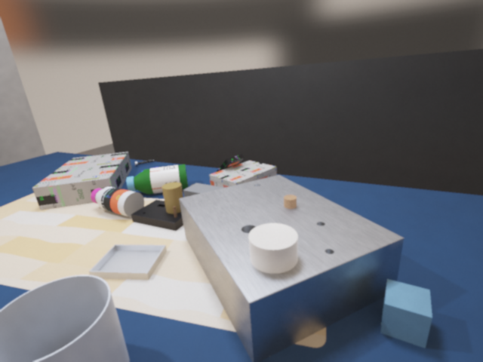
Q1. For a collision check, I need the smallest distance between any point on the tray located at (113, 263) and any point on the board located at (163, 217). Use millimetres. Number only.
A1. 52

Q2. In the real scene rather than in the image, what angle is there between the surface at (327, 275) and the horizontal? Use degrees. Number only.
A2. 90

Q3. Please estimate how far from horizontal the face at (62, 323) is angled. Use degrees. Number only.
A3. 89

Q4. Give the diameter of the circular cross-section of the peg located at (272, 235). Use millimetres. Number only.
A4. 42

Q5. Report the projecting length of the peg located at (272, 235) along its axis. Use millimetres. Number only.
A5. 23

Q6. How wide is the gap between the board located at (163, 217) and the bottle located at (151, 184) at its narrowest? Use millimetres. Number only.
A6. 49

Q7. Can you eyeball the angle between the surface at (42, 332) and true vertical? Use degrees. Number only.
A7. 1

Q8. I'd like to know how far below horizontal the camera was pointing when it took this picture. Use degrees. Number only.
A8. 21

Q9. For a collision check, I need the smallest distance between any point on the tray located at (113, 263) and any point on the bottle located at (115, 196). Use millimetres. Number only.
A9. 88

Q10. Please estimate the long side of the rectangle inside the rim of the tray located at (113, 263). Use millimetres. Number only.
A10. 71

